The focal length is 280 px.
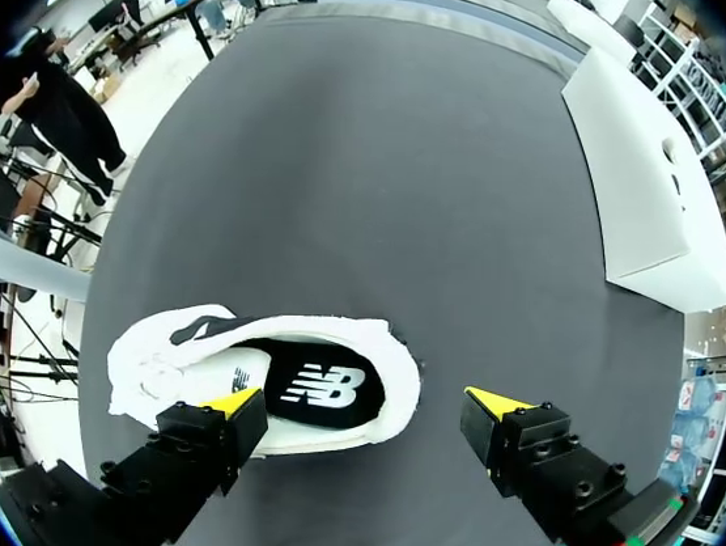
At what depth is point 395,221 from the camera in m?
0.258

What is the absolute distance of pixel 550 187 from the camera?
0.273m

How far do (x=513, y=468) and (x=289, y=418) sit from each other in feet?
0.491

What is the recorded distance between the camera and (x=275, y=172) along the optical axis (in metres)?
0.275

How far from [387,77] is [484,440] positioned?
16.36 inches

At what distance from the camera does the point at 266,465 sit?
0.650 ft

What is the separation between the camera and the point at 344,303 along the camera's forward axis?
9.39 inches

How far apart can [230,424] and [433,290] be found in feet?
0.669

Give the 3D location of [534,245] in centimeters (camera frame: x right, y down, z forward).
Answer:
(18.3, -3.2, 25.3)

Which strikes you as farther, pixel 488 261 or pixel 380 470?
pixel 488 261

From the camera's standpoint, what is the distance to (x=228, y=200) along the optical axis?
26.7 cm

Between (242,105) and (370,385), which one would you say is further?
(242,105)

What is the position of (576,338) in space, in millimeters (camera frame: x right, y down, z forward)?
(232, 66, 227)

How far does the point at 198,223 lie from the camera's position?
0.857 feet

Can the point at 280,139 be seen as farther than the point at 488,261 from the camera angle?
Yes

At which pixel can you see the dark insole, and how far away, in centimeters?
(321,386), 17.3 centimeters

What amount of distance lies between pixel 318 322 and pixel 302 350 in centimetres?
4.3

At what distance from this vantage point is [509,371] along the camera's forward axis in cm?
22.1
